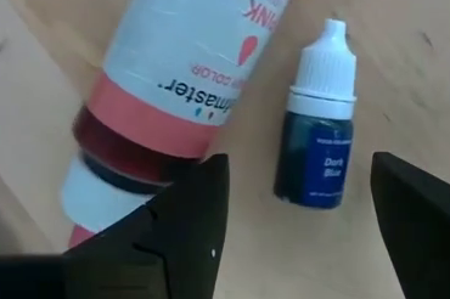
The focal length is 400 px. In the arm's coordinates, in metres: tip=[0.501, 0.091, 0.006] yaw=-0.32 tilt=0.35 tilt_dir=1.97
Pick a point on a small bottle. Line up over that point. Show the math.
Small bottle: at (315, 146)
Going straight down, the gripper lands at: (311, 179)
Gap right in the image ≈ 0.003 m
Gap up in the image ≈ 0.011 m
Image right, in the arm's axes = (cos(yaw), sin(yaw)) = (cos(-0.32), sin(-0.32)) = (0.949, -0.315)
Image up, in the arm's axes = (-sin(yaw), cos(yaw)) = (0.315, 0.949)
Move = gap right × image right + gap up × image up = 0.003 × (0.949, -0.315) + 0.011 × (0.315, 0.949) = (0.006, 0.009) m
Target = tip + move = (0.501, 0.091) + (0.006, 0.009) = (0.507, 0.100) m
Length of the move = √(0.006² + 0.009²) = 0.011 m
Already lined up (within 0.02 m)? 0.011 < 0.02, so yes
